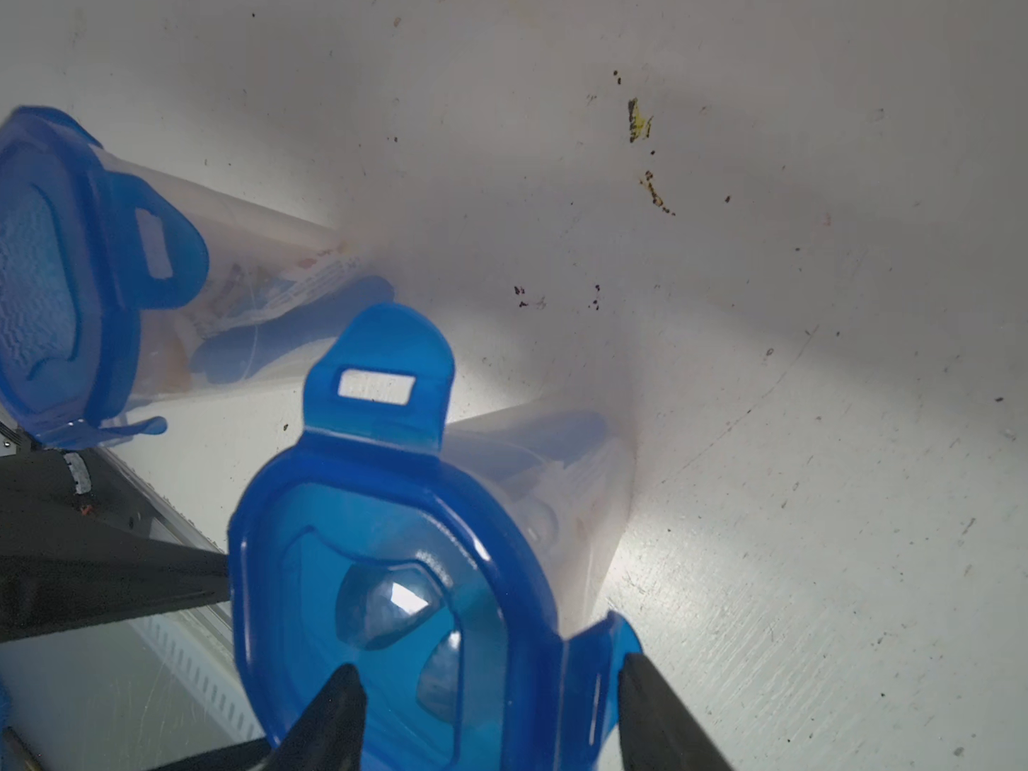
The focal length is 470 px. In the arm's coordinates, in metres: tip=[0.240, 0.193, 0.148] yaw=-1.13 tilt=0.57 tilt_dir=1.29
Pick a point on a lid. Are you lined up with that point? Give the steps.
Lid: at (66, 253)
Spot straight below the gripper: (468, 688)
Error right in the image ~ -0.117 m
Error up in the image ~ 0.089 m
Image right, in the arm's axes = (cos(yaw), sin(yaw)) = (cos(-1.13), sin(-1.13)) = (0.427, -0.904)
Image up, in the arm's axes = (-sin(yaw), cos(yaw)) = (0.904, 0.427)
Move = error right * image right + error up * image up = -0.117 * (0.427, -0.904) + 0.089 * (0.904, 0.427) = (0.030, 0.144) m
Target = tip + move = (0.240, 0.193) + (0.030, 0.144) = (0.270, 0.337) m
Length of the move = sqrt(0.030**2 + 0.144**2) = 0.147 m
Lined up (within 0.02 m)? 0.147 >= 0.02, so no
